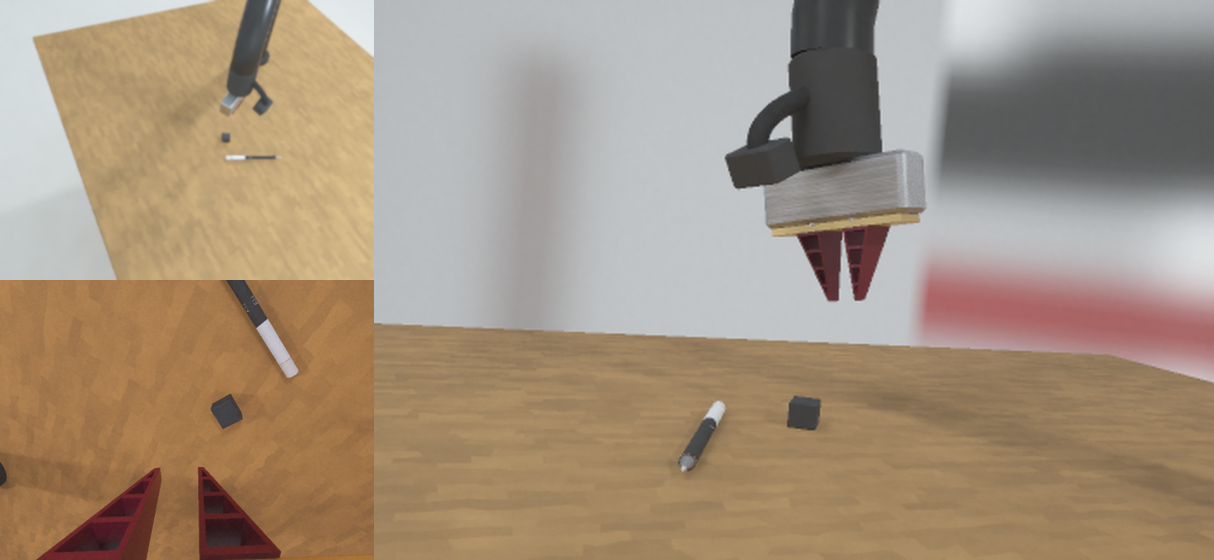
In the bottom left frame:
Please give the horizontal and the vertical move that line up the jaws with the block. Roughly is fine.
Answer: Go 36 mm right and 11 mm up.
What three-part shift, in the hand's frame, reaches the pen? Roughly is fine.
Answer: Roughly 60 mm right, 77 mm up and 72 mm forward.
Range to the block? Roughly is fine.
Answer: Somewhere near 157 mm.
